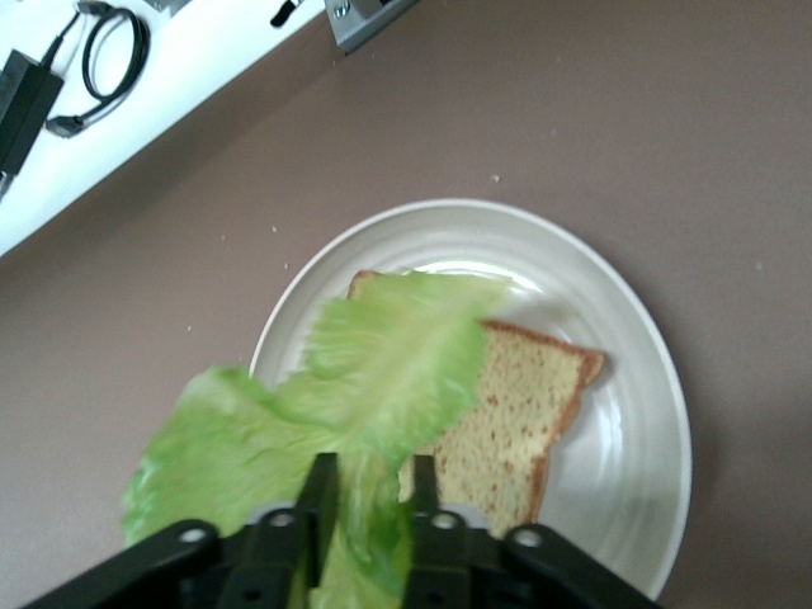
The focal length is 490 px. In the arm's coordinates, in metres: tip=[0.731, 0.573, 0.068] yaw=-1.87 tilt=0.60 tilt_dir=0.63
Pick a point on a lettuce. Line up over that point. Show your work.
Lettuce: pixel (385, 381)
Where the gripper would land: (459, 466)
Gap right in the image ≈ 0.006 m, ignoring height (the point only appears left of the landing spot because of the viewpoint)
Gap up in the image ≈ 0.034 m
Image right, in the arm's axes = (cos(yaw), sin(yaw)) = (cos(-1.87), sin(-1.87)) = (-0.295, -0.956)
Image up, in the arm's axes = (-sin(yaw), cos(yaw)) = (0.956, -0.295)
Move = gap right × image right + gap up × image up = 0.006 × (-0.295, -0.956) + 0.034 × (0.956, -0.295) = (0.031, -0.016) m
New position = tip + move = (0.731, 0.573) + (0.031, -0.016) = (0.762, 0.557) m
Distance to move = √(0.031² + (-0.016)²) = 0.035 m
Already lined up (within 0.02 m)? 0.035 ≥ 0.02, so no
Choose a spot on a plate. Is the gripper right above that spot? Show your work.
Plate: pixel (618, 482)
Where the gripper would land: (459, 466)
Gap right in the image ≈ 0.068 m
Gap up in the image ≈ -0.003 m
Image right, in the arm's axes = (cos(yaw), sin(yaw)) = (cos(-1.87), sin(-1.87)) = (-0.295, -0.956)
Image up, in the arm's axes = (-sin(yaw), cos(yaw)) = (0.956, -0.295)
Move = gap right × image right + gap up × image up = 0.068 × (-0.295, -0.956) + (-0.003) × (0.956, -0.295) = (-0.023, -0.064) m
New position = tip + move = (0.731, 0.573) + (-0.023, -0.064) = (0.708, 0.509) m
Distance to move = √((-0.023)² + (-0.064)²) = 0.068 m
Lined up (within 0.02 m)? 0.068 ≥ 0.02, so no
